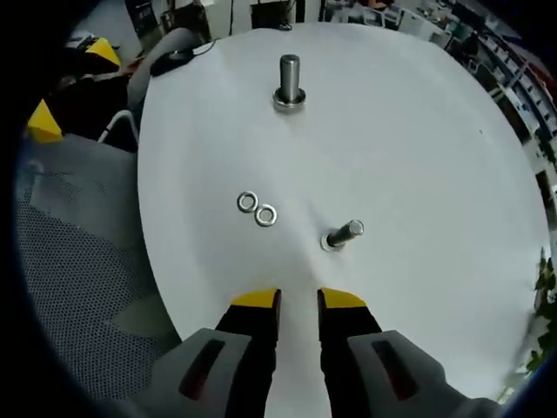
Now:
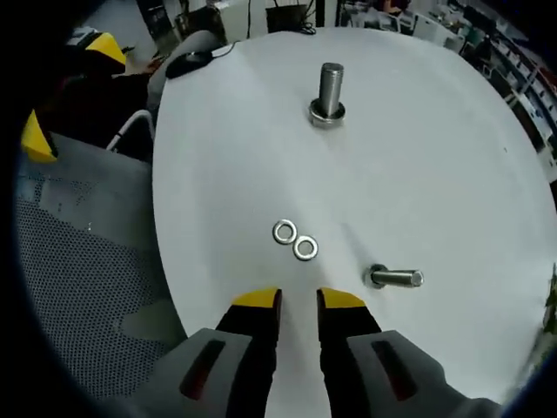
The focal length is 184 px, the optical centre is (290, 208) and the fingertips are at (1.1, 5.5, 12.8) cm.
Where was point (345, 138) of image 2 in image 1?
[307, 120]
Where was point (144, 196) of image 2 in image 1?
[129, 187]
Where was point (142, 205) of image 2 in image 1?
[128, 196]
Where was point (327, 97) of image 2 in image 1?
[287, 84]
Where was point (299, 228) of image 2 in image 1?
[262, 199]
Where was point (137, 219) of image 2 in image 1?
[124, 210]
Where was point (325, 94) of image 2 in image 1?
[285, 82]
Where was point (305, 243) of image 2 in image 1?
[266, 211]
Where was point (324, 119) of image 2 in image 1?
[286, 104]
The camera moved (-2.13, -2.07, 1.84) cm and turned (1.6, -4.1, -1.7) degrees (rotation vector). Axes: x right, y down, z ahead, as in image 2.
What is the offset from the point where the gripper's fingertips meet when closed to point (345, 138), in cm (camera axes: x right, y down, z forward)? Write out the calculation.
Match in image 1: (307, 120)
Lens distortion: too large to triangulate
Depth by eye ≈ 16.9 cm
Right of the camera ≈ 5.5 cm
Down from the camera ≈ -7.1 cm
From the fingertips = (right, down, depth) − fingertips = (5.5, -7.1, 16.9) − (1.1, 5.5, 12.8) = (4.4, -12.6, 4.1) cm
Would closing now pinch that exact spot? no
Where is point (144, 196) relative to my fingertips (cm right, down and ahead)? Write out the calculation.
Match in image 1: (129, 187)
Lens distortion: too large to triangulate
Depth by eye ≈ 17.2 cm
Right of the camera ≈ -17.9 cm
Down from the camera ≈ -1.5 cm
From the fingertips = (right, down, depth) − fingertips = (-17.9, -1.5, 17.2) − (1.1, 5.5, 12.8) = (-19.0, -7.0, 4.4) cm
Would closing now pinch that exact spot? no
